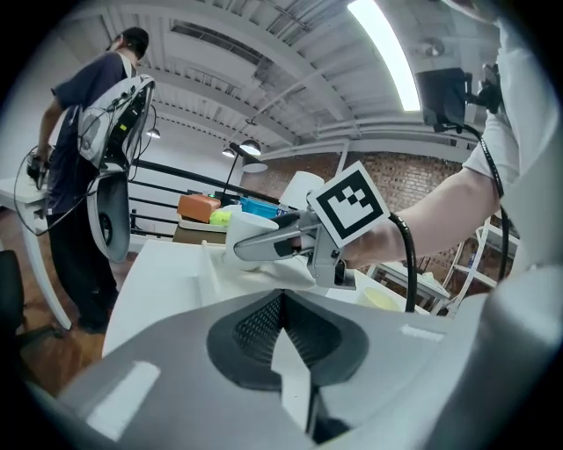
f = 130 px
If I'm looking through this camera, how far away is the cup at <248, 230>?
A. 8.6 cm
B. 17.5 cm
B.
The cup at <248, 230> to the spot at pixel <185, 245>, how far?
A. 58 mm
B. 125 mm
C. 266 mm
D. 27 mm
C.
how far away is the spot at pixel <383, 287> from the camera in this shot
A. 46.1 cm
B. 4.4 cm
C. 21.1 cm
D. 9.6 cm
A.
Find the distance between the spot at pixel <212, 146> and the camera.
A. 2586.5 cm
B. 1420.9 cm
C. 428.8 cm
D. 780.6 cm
C.
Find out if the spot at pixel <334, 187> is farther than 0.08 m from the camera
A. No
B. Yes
B.
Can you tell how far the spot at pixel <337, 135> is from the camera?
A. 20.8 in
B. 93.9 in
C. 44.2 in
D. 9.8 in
B.
